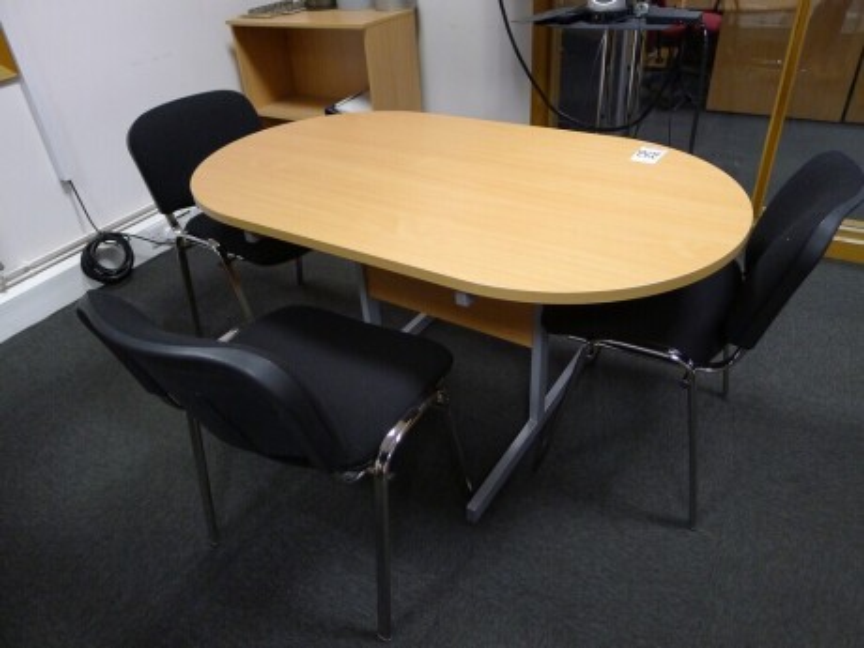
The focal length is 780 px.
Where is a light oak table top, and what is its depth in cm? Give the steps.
Position in the image: (481, 203)
Edge pixels: (196, 173), (748, 230)
Size in the image = sqrt((748 - 196)^2 + (230 - 173)^2) = 555 px
Physical size: about 123.9 cm
Depth = focal length * physical size / size in the image = 780 * 123.9 / 555 = 174.1 cm
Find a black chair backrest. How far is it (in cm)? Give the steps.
Position in the image: (218, 385)
Edge pixels: (77, 305), (344, 455)
Size in the image = sqrt((344 - 77)^2 + (455 - 305)^2) = 306 px
Physical size: about 49.8 cm
Depth = focal length * physical size / size in the image = 780 * 49.8 / 306 = 126.9 cm
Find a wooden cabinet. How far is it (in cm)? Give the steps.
Position in the image: (327, 61)
Edge pixels: (237, 62), (417, 59)
Size in the image = sqrt((417 - 237)^2 + (62 - 59)^2) = 180 px
Physical size: about 82.2 cm
Depth = focal length * physical size / size in the image = 780 * 82.2 / 180 = 356.2 cm
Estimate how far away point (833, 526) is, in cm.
186.1
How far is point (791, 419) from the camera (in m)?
2.164
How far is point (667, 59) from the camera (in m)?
3.649
